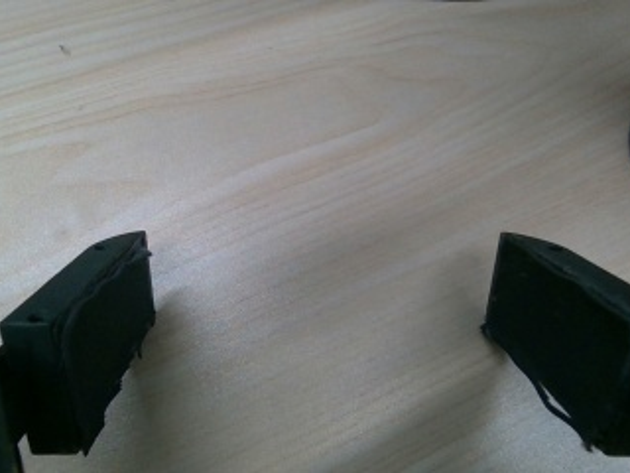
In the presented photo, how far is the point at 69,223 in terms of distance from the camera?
0.362ft

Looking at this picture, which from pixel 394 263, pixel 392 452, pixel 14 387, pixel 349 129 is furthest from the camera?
pixel 349 129

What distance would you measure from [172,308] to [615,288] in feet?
0.289

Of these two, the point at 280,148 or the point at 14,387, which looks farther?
the point at 280,148

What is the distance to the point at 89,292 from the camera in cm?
6.5

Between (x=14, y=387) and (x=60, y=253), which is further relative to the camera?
(x=60, y=253)

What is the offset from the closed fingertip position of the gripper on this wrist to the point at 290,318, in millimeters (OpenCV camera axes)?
(-8, 12, -11)

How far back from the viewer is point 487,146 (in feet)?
0.432

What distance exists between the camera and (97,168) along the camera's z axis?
119mm

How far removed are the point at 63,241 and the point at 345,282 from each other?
74 millimetres

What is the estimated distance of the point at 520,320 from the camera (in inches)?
3.30

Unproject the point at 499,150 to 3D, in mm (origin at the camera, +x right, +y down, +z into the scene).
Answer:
(55, -26, 131)

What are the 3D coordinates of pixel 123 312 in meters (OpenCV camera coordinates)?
(-0.034, 0.014, 0.074)

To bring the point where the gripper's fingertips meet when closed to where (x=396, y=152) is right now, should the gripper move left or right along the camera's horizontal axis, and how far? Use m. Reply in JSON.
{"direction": "right", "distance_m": 0.022}

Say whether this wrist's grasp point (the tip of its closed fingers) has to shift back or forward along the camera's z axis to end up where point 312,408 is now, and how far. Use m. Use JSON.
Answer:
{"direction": "back", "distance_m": 0.020}

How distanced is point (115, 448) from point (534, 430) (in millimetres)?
90

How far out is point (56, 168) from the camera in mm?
118

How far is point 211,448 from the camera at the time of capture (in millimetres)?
88

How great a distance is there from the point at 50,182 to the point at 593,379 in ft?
0.436

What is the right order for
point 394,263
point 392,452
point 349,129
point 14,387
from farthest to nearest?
point 349,129
point 394,263
point 392,452
point 14,387

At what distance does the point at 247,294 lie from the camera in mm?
105

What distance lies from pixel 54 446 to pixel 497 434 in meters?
0.085

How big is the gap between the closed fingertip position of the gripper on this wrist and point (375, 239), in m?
0.016

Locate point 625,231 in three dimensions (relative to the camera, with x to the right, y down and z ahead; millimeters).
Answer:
(83, -1, 120)

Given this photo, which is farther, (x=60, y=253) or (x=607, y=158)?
(x=607, y=158)

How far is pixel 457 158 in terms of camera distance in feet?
0.423

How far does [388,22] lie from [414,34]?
0.011 m
